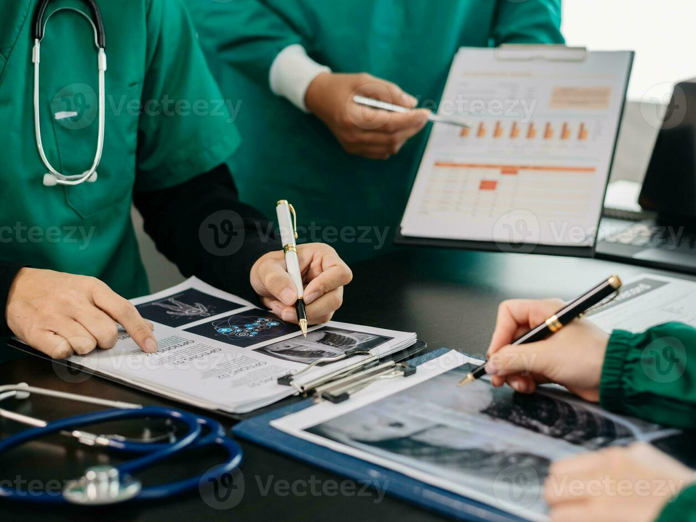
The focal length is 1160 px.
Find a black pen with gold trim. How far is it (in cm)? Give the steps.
Pixel: (561, 318)
Edges: (458, 385), (620, 280)
Size in pixels = √((620 - 458)² + (385 - 280)²) = 193 px
Actual size ≈ 14.0 cm
Distance from the camera = focal length × actual size / size in pixels = 1160 × 14.0 / 193 = 84.1 cm
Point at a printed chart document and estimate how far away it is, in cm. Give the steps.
Pixel: (229, 351)
Edges: (71, 358), (415, 341)
Size in pixels = √((415 - 71)² + (358 - 341)²) = 344 px
Actual size ≈ 27.4 cm
Distance from the camera = focal length × actual size / size in pixels = 1160 × 27.4 / 344 = 92.4 cm
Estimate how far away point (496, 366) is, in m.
0.828
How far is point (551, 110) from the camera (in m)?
1.231
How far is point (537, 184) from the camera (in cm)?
118.7
